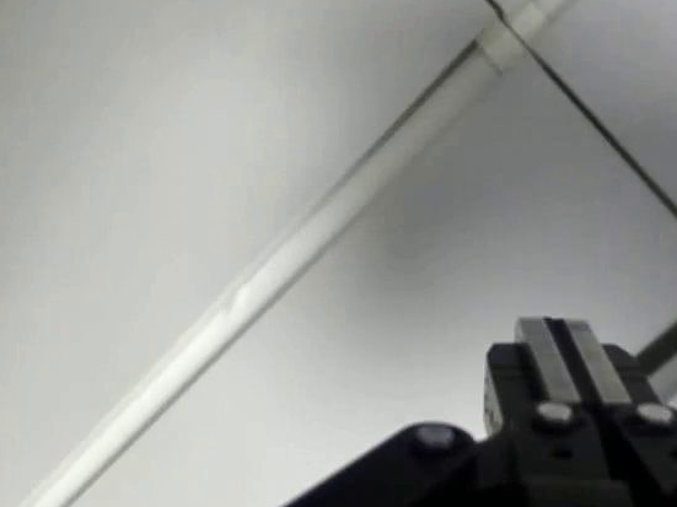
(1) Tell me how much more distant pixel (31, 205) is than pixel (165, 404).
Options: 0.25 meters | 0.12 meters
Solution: 0.12 meters
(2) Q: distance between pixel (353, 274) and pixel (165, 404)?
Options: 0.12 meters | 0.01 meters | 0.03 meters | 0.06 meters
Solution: 0.12 meters
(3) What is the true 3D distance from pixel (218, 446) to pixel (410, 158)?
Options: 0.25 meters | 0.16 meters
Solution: 0.16 meters
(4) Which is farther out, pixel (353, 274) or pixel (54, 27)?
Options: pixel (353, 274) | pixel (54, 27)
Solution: pixel (54, 27)
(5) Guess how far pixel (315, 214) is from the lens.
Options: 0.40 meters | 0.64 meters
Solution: 0.40 meters
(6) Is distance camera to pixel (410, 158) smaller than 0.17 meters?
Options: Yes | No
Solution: No
